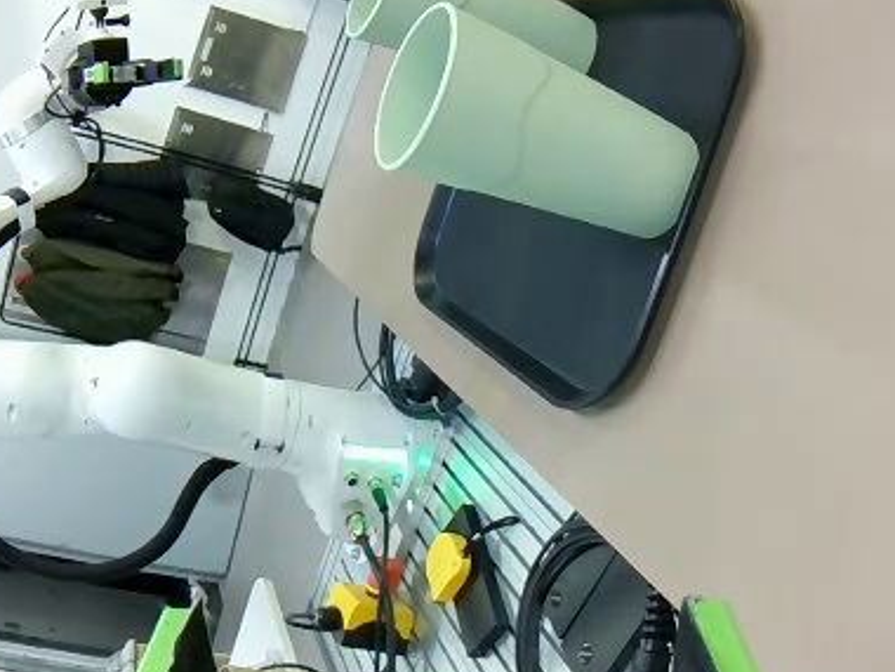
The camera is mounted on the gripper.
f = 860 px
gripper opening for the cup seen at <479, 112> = 7.3 cm
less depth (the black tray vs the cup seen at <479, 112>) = the cup
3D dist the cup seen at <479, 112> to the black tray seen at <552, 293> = 19.9 cm
